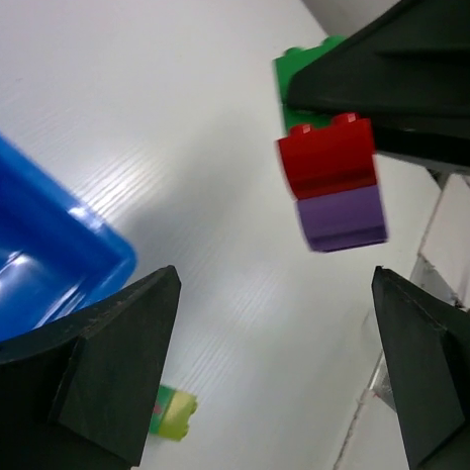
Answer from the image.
which way would the red lego at (326, 161) have to go, left or right, to be in the middle of the frame horizontally?
left
Is the purple lego at (345, 219) under 5.6 centimetres across? Return a boolean.
true
Does the red lego at (326, 161) have a width above 5.6 centimetres? Return a boolean.
false
Keeping the camera still, which direction would the purple lego at (345, 219) have to move to be centred left-to-right in the image? Answer left or right.
left
